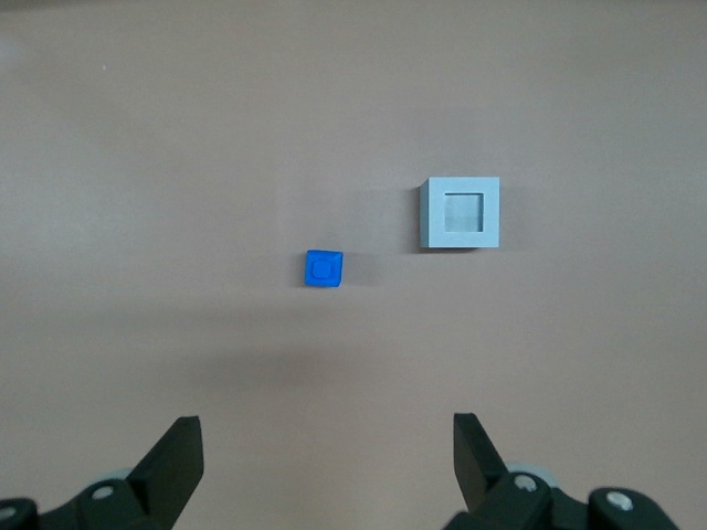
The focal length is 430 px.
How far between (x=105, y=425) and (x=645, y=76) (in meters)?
0.954

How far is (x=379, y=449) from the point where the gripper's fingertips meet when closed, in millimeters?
532

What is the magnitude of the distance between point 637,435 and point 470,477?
0.676 m

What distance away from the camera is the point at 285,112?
619 mm

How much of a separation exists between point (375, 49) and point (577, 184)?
0.356m

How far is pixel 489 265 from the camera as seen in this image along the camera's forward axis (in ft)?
2.056

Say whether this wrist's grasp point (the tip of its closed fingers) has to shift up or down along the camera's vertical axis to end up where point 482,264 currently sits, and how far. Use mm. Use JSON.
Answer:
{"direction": "up", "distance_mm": 55}

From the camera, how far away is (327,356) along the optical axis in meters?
0.632

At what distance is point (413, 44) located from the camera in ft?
2.018

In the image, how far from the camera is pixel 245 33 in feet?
2.016

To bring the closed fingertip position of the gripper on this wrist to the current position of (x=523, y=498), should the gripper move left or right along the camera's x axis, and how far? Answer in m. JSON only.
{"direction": "right", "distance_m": 0.045}

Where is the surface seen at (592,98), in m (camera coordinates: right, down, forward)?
(0.343, -0.245, 0.618)

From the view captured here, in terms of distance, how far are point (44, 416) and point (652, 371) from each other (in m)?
0.915

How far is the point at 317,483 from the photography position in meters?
0.638

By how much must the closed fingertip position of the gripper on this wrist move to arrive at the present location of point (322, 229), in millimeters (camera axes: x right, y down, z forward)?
(-44, -107, 470)

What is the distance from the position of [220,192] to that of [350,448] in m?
0.427

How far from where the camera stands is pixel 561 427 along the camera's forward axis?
0.635 metres

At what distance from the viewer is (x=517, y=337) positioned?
630 mm

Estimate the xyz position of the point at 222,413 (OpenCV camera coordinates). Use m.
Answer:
(-0.203, 0.221, 0.634)

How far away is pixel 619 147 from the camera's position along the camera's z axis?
62.0cm

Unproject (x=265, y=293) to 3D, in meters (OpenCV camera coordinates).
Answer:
(-0.137, 0.041, 0.629)

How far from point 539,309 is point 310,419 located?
1.236 ft
